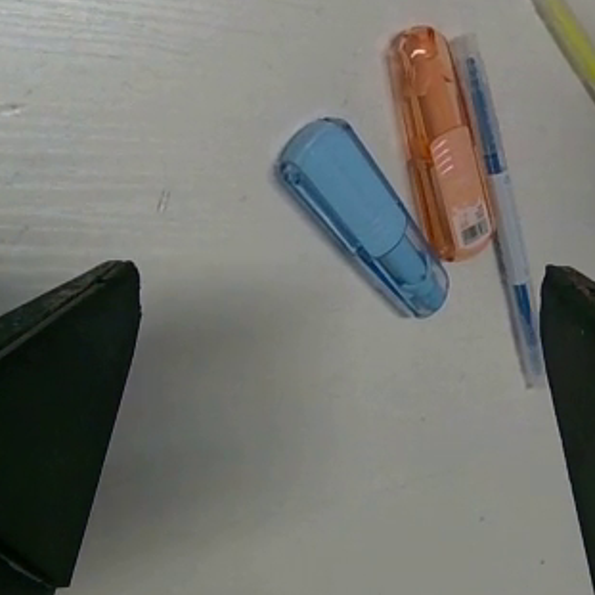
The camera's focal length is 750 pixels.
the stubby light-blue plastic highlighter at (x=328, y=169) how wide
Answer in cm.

2.5 cm wide.

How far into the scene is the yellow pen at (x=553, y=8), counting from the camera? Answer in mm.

It's roughly 296 mm from the lens.

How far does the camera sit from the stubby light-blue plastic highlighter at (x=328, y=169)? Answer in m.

Approximately 0.238 m.

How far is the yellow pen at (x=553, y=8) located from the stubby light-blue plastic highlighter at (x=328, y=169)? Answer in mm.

About 123 mm apart.

